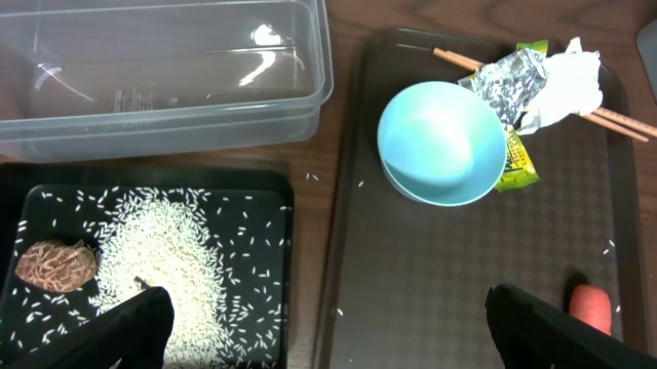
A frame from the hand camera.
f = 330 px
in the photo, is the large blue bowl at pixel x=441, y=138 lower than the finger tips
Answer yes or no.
No

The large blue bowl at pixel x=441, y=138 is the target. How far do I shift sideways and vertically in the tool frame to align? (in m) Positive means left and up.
[-0.115, -0.037]

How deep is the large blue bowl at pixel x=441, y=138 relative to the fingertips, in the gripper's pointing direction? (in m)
0.262

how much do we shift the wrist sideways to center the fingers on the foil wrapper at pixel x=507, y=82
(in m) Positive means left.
-0.174

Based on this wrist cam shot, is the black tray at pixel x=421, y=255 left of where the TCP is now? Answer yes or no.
No

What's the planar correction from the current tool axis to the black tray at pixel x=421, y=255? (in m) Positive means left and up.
[-0.087, -0.130]

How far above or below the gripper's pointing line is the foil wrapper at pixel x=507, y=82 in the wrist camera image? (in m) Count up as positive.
0.020

